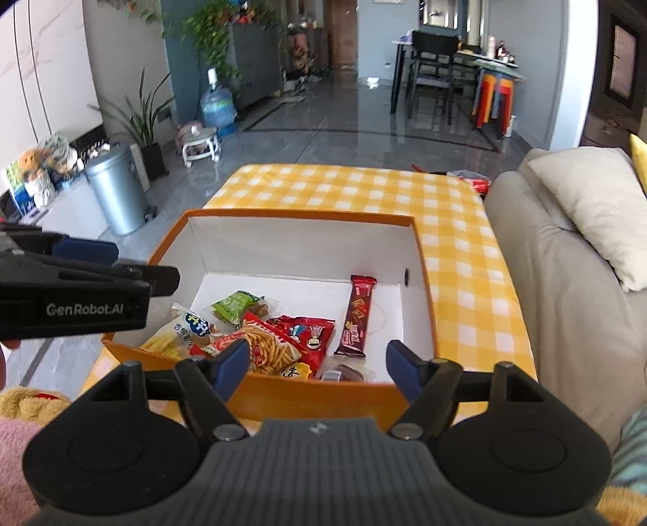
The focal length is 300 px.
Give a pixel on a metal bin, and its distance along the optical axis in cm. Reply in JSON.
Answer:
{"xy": [117, 190], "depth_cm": 110.8}

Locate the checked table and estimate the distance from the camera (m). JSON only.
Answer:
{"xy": [364, 186], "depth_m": 0.618}

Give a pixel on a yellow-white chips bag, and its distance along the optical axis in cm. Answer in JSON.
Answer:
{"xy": [178, 332], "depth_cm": 28.1}

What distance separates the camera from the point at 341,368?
0.935ft

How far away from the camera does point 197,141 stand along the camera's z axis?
1.69 metres

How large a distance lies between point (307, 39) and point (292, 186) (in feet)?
16.46

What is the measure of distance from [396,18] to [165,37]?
3.31 meters

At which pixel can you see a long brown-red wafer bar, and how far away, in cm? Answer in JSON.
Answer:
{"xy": [358, 316], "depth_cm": 35.8}

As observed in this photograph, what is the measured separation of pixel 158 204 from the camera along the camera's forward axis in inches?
56.08

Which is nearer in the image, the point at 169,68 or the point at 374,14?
the point at 169,68

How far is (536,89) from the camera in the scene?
161.6cm

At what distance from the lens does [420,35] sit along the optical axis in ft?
6.13

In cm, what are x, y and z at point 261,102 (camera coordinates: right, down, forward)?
(-67.4, -193.0, 301.8)

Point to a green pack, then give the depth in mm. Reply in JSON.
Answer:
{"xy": [235, 306], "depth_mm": 345}

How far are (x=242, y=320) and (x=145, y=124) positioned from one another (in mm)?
1786

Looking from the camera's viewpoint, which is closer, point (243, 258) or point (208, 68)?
point (243, 258)

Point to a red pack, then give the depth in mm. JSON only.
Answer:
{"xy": [311, 330], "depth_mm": 334}

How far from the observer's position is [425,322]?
0.26 meters

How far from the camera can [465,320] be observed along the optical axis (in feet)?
1.19

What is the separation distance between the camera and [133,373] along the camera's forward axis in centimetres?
7.3

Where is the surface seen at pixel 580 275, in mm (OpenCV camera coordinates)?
(503, 5, 423)

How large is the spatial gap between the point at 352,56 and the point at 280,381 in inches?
229.48

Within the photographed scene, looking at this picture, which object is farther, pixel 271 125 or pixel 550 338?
pixel 271 125
